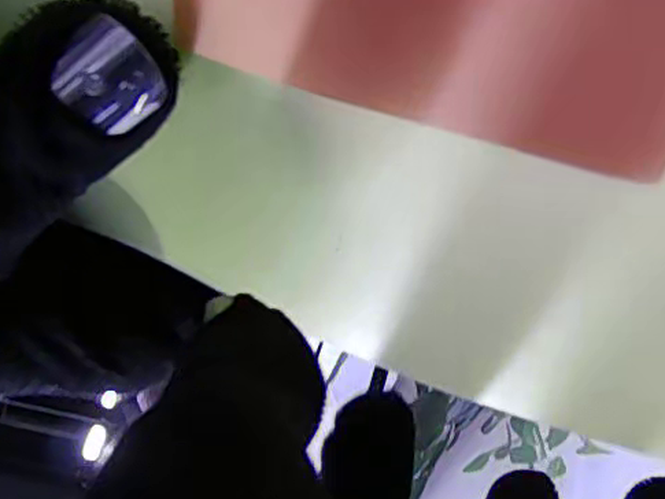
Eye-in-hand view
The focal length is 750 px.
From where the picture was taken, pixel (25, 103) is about 5 in away.
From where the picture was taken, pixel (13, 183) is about 5 in away.
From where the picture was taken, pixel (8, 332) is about 6 in away.
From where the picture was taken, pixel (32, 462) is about 209 in away.
